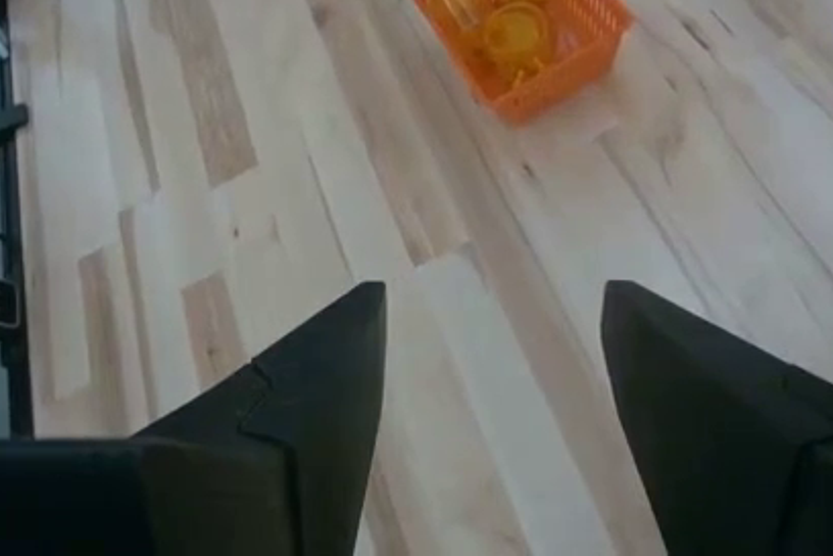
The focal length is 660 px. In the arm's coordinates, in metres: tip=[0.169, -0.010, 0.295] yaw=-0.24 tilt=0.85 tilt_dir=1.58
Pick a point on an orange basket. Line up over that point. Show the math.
Orange basket: pixel (591, 17)
Spot straight below the gripper: (600, 454)
Gap right in the picture ~ 0.026 m
Gap up in the picture ~ 0.295 m
Picture right, in the arm's axes = (cos(yaw), sin(yaw)) = (cos(-0.24), sin(-0.24)) = (0.971, -0.238)
Picture up, in the arm's axes = (-sin(yaw), cos(yaw)) = (0.238, 0.971)
Move = gap right * picture right + gap up * picture up = 0.026 * (0.971, -0.238) + 0.295 * (0.238, 0.971) = (0.095, 0.280) m
Target = tip + move = (0.169, -0.010) + (0.095, 0.280) = (0.264, 0.270) m
Length of the move = sqrt(0.095**2 + 0.280**2) = 0.296 m
Lined up before the move (within 0.02 m)? 0.296 >= 0.02, so no
